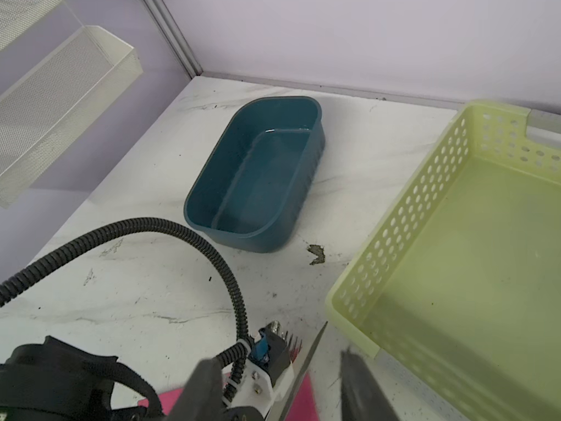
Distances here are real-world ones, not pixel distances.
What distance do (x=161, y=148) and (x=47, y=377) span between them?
619mm

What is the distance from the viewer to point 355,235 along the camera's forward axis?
1.601ft

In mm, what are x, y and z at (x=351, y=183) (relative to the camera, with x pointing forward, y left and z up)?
(534, -102, 39)

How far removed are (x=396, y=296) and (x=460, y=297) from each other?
64mm

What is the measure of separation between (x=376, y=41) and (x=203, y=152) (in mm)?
360

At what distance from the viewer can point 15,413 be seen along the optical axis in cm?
17.6

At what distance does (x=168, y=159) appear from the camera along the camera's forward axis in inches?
28.88

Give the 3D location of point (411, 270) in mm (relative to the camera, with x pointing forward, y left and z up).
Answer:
(433, -147, -61)

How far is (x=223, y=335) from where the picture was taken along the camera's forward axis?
1.588 ft

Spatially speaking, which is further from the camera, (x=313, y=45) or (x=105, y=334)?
(x=313, y=45)

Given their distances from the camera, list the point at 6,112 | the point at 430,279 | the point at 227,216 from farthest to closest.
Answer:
the point at 6,112
the point at 227,216
the point at 430,279

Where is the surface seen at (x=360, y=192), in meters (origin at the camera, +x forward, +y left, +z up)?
(0.519, -0.111, 0.026)

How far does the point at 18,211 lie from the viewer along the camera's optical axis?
0.714 meters

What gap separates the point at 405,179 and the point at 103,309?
479 millimetres

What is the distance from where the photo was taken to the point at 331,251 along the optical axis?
0.489m

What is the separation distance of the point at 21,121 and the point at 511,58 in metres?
0.792

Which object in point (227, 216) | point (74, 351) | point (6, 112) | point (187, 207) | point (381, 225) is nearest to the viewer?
point (74, 351)

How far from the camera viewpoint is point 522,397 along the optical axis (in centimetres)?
34.5

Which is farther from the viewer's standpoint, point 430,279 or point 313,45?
point 313,45

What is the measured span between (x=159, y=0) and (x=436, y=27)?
60.5 cm

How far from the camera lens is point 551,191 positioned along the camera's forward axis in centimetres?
42.1

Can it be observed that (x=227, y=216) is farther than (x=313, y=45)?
No

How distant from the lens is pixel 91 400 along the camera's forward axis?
212mm
